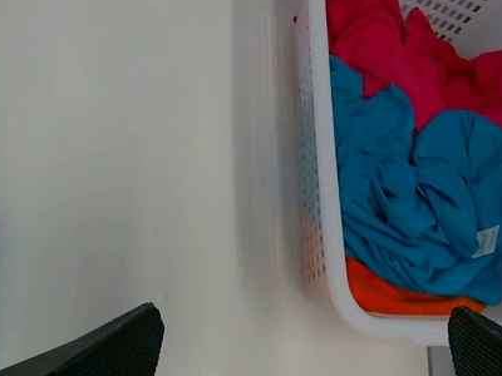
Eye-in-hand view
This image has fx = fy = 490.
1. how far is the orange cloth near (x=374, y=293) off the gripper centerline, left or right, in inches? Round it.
Measured left/right from the fingertips, the orange cloth near (x=374, y=293) sits 2 in to the right.
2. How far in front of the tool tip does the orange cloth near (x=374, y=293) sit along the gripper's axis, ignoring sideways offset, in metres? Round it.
Moving straight along its axis, the tool tip reaches the level of the orange cloth near (x=374, y=293) after 0.13 m.
